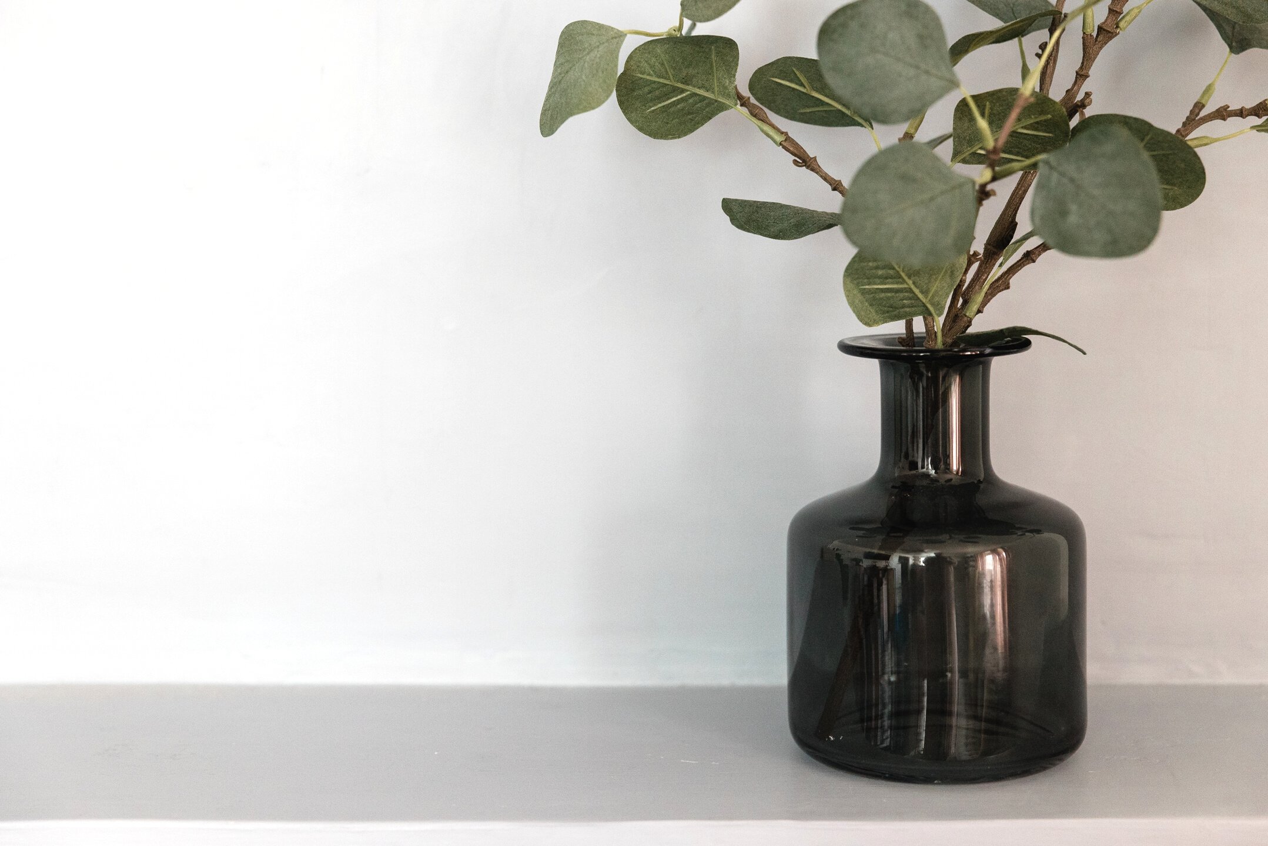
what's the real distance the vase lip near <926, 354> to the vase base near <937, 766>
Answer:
Roughly 0.201 m
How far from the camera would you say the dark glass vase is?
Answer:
Roughly 0.773 m
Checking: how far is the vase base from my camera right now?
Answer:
Roughly 0.777 m
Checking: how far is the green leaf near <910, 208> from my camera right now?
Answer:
Roughly 0.645 m
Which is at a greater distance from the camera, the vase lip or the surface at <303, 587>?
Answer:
The surface at <303, 587>
